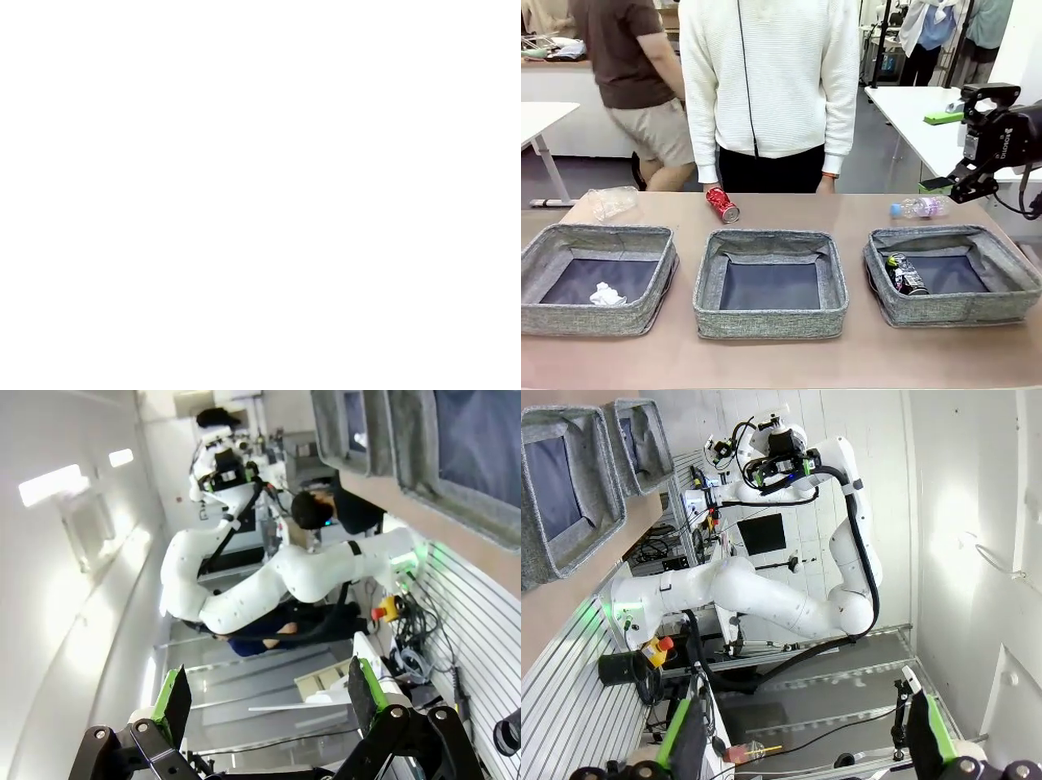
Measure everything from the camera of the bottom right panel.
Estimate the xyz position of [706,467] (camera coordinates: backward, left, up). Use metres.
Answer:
(-2.516, 0.520, 0.818)

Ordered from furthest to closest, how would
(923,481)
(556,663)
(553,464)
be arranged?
(923,481)
(556,663)
(553,464)

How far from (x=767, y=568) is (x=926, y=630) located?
5.924ft

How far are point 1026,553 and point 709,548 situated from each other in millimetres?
2001

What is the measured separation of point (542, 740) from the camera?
0.56 meters

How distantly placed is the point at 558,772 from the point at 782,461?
0.77 metres

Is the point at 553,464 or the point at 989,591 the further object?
the point at 989,591

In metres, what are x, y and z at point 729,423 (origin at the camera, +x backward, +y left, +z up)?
(-3.388, 0.499, 1.546)

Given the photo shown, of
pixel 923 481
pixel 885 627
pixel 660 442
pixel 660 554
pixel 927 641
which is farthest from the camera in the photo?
pixel 885 627

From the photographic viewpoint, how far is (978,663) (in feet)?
8.94

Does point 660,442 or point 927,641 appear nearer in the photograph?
point 660,442

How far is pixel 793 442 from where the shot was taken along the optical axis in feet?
2.49

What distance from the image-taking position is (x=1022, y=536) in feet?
6.63

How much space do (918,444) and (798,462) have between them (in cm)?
312.5

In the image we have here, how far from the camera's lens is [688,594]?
0.97m

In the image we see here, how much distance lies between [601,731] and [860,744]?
2613 mm

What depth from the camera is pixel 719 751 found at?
1362 millimetres

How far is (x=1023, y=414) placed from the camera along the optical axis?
5.730 ft

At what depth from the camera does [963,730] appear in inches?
118.61

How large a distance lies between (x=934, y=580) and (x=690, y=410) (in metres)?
2.87

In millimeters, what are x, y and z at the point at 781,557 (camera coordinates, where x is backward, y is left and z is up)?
(-3921, 0, 287)

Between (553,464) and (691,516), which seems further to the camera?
(691,516)

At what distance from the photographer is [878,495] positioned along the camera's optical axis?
3708mm
